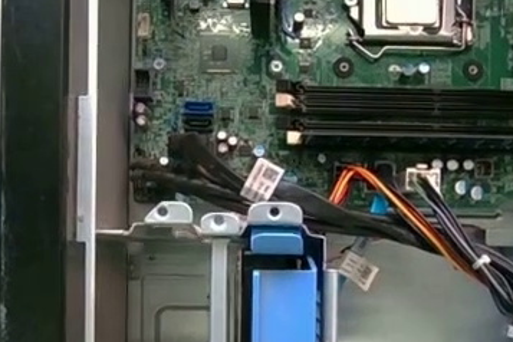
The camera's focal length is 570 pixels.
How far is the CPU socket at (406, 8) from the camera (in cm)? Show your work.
Actual span ≈ 7.2 cm
Endpoints: (348, 9), (472, 7)
Apparent span = √((472 − 348)² + (9 − 7)²) = 124 px
Distance from the camera = focal length × actual span ÷ apparent span = 570 × 7.2 ÷ 124 = 33.1 cm
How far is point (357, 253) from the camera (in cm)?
29.0
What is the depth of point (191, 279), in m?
0.339
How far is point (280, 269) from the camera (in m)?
0.188
